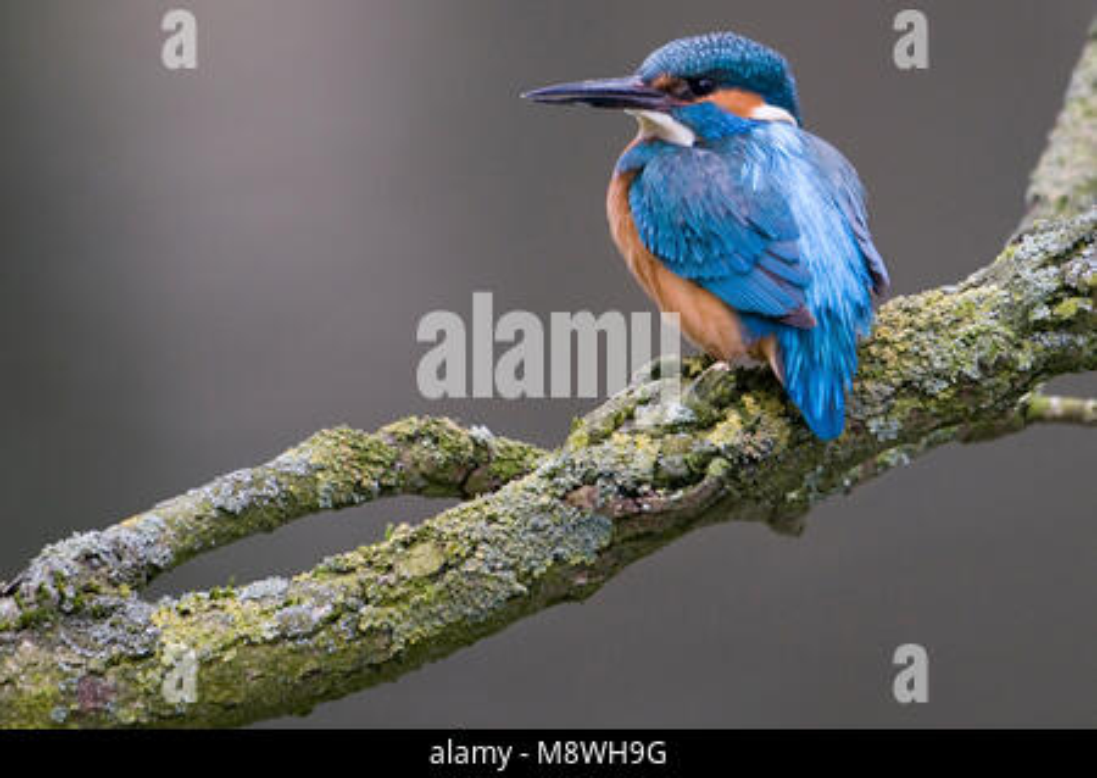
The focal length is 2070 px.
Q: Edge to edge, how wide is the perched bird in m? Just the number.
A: 0.065
